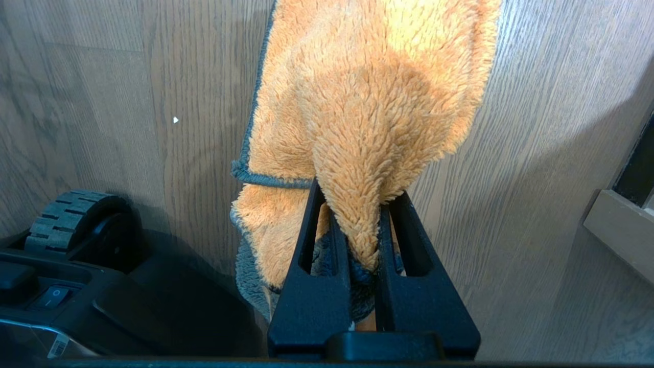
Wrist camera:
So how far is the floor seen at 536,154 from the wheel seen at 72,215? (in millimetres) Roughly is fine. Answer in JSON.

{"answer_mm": 589}

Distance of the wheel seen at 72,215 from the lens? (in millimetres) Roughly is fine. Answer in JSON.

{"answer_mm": 406}

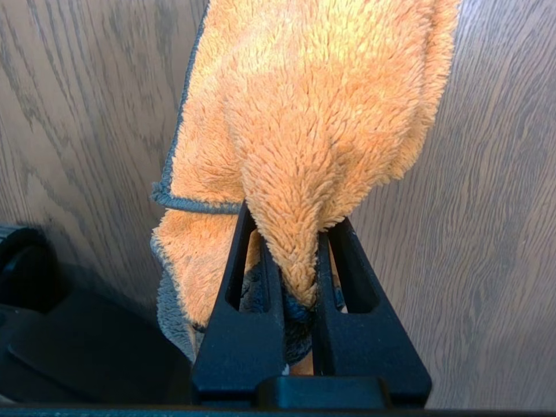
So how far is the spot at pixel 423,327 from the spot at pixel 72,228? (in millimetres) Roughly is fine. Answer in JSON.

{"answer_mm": 503}

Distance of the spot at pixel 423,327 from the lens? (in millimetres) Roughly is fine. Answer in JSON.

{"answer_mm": 530}

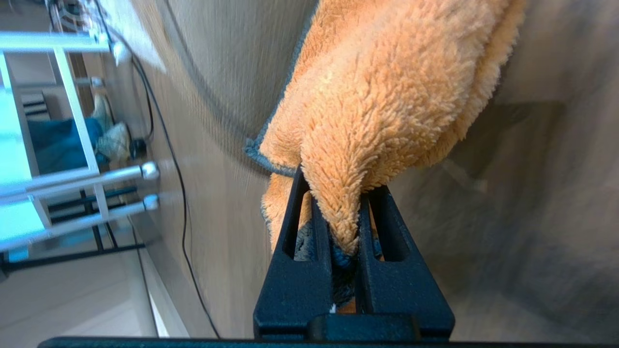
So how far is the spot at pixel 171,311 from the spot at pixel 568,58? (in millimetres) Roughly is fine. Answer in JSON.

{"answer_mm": 1577}

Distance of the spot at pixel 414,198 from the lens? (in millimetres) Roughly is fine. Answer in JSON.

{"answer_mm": 245}

